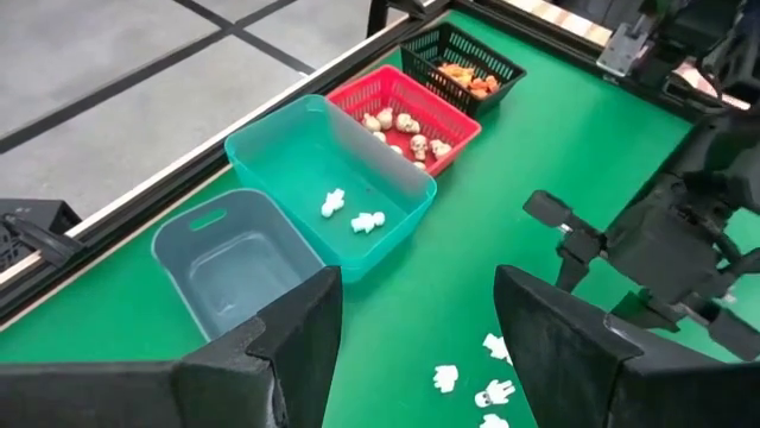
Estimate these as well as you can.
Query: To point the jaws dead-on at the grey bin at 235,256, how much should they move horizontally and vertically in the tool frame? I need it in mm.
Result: left 153 millimeters, down 105 millimeters
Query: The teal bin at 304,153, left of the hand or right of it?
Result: left
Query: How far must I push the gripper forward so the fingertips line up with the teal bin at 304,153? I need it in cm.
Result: 35.7 centimeters
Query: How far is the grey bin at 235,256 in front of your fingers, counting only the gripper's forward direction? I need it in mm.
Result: 238 millimeters
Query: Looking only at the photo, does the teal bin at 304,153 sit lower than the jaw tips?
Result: no
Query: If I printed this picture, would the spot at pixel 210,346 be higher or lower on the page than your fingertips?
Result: lower
